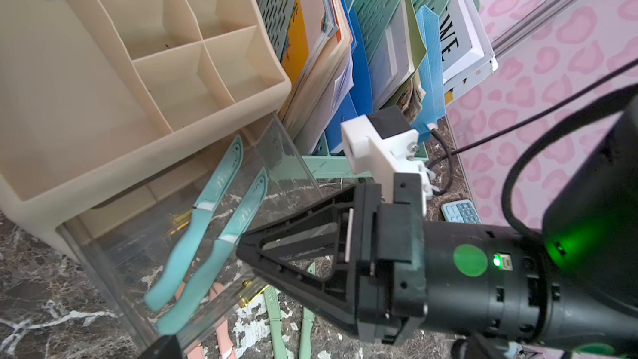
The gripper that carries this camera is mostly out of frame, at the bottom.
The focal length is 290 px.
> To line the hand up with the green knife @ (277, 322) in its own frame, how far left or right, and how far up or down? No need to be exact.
To center the green knife @ (277, 322) on the tool axis, the gripper moves 7 centimeters left and 28 centimeters down.
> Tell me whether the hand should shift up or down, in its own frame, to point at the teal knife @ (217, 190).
In the gripper's own frame, pointing straight at the teal knife @ (217, 190) requires the gripper to move down.
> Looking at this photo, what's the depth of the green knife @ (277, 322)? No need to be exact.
Around 44 centimeters.
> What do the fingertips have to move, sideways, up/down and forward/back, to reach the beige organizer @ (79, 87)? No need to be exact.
17 centimeters left, 6 centimeters up and 14 centimeters forward in the gripper frame.
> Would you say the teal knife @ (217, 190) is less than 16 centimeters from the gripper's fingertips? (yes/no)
No
